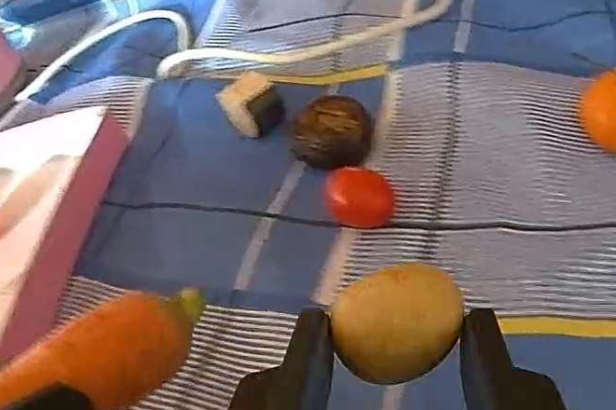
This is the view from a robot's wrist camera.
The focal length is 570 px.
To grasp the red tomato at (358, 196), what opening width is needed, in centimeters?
3.0
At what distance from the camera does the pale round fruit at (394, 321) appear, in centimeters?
11.1
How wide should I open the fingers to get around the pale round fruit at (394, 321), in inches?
1.1
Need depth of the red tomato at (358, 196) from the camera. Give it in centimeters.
24.2
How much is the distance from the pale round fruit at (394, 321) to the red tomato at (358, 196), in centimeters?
13.4
